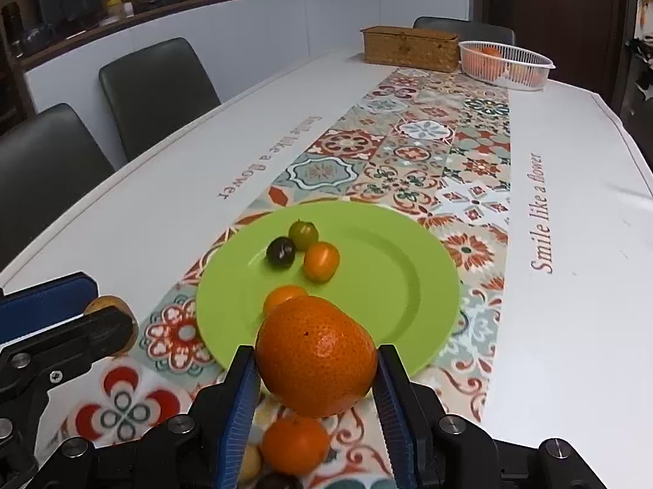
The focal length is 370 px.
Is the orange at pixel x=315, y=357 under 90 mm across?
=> yes
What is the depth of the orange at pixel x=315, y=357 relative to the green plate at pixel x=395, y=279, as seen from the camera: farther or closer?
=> closer
